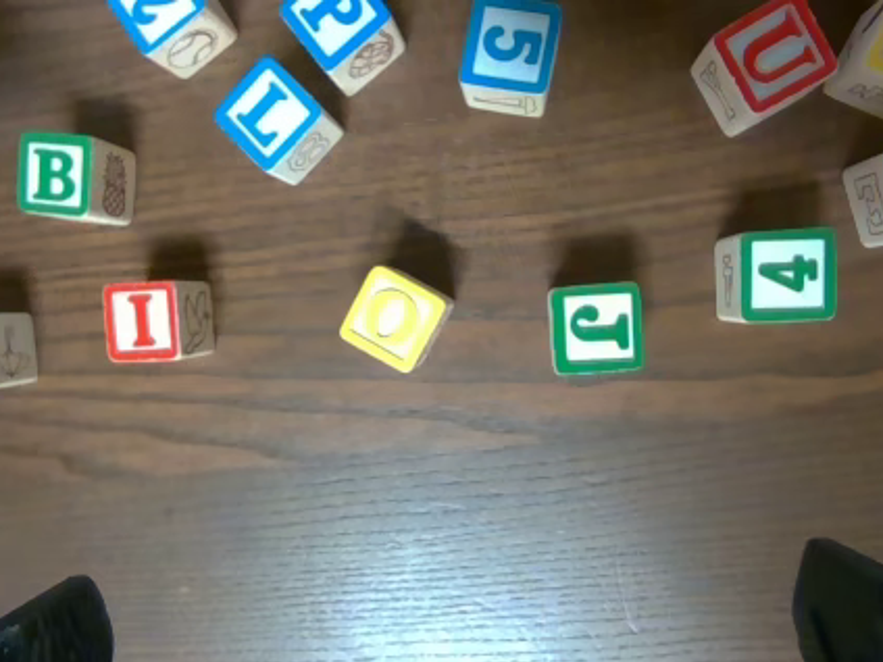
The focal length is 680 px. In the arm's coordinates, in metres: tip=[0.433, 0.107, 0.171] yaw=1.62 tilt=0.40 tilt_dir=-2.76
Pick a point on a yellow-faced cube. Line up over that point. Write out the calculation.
Yellow-faced cube: at (398, 313)
Where the gripper would land: (494, 436)
Error right in the image ≈ -0.033 m
Error up in the image ≈ 0.048 m
Image right, in the arm's axes = (cos(yaw), sin(yaw)) = (cos(1.62), sin(1.62)) = (-0.049, 0.999)
Image up, in the arm's axes = (-sin(yaw), cos(yaw)) = (-0.999, -0.049)
Move = error right × image right + error up × image up = -0.033 × (-0.049, 0.999) + 0.048 × (-0.999, -0.049) = (-0.046, -0.035) m
Target = tip + move = (0.433, 0.107) + (-0.046, -0.035) = (0.387, 0.072) m
Distance to move = √((-0.046)² + (-0.035)²) = 0.058 m
Lined up before the move (within 0.02 m)? 0.058 ≥ 0.02, so no
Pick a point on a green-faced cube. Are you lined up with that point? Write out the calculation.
Green-faced cube: at (773, 263)
Where the gripper would land: (494, 436)
Error right in the image ≈ 0.093 m
Error up in the image ≈ 0.063 m
Image right, in the arm's axes = (cos(yaw), sin(yaw)) = (cos(1.62), sin(1.62)) = (-0.049, 0.999)
Image up, in the arm's axes = (-sin(yaw), cos(yaw)) = (-0.999, -0.049)
Move = error right × image right + error up × image up = 0.093 × (-0.049, 0.999) + 0.063 × (-0.999, -0.049) = (-0.067, 0.090) m
Target = tip + move = (0.433, 0.107) + (-0.067, 0.090) = (0.366, 0.197) m
Distance to move = √((-0.067)² + 0.090²) = 0.112 m
Lined up (within 0.02 m)? 0.112 ≥ 0.02, so no
